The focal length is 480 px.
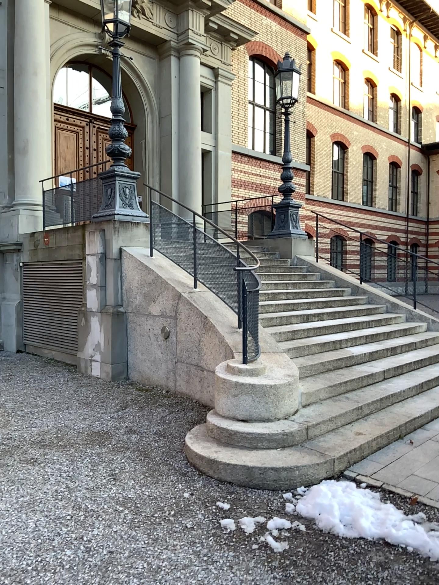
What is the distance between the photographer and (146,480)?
3.65 meters

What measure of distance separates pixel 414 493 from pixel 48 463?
9.18ft

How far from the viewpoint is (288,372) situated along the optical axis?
14.7ft

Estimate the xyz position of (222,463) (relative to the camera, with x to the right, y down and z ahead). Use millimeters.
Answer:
(25, 1362, 3701)

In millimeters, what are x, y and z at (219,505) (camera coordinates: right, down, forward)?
(7, 1505, 3322)

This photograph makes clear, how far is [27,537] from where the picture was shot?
2.88 metres

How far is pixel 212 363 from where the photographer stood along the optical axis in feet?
15.7

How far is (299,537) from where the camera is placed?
297cm

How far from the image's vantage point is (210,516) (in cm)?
317

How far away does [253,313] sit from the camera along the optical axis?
4.75 m

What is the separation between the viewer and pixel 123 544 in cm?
283

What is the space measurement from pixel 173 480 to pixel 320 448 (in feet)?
4.04

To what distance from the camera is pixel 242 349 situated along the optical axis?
4660 mm

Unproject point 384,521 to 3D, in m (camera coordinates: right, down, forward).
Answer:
(1.08, 1.53, 3.14)
